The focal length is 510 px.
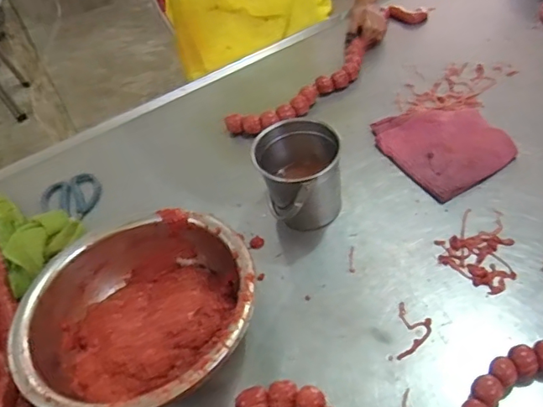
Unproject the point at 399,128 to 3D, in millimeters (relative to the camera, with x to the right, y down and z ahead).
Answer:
(224, -130, 866)

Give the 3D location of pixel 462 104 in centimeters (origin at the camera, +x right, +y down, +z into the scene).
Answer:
(36.5, -19.0, 93.3)

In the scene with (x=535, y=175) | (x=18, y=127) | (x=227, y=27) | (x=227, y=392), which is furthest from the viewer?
(x=18, y=127)

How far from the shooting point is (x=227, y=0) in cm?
111.9

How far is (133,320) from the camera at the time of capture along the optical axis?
0.696 m

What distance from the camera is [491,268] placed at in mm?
704

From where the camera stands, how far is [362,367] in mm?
646

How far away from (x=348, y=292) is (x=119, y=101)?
5.533 feet

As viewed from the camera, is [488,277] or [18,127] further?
[18,127]

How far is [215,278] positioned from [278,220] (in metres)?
0.136

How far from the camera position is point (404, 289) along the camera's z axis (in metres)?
0.705

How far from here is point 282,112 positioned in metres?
0.958

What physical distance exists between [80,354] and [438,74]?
784 millimetres

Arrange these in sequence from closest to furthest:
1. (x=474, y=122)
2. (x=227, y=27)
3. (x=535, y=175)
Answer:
(x=535, y=175), (x=474, y=122), (x=227, y=27)

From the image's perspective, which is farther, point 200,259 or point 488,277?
point 200,259

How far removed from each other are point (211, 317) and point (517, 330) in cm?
40.7

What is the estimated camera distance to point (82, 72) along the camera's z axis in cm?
215.0

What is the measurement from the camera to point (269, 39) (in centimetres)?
115.0

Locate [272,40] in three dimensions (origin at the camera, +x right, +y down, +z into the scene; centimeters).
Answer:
(0.7, -35.9, 114.9)

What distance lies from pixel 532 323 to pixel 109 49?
6.313ft

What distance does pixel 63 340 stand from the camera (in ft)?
2.402

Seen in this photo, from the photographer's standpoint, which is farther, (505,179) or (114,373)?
(505,179)

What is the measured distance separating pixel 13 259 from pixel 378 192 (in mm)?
550
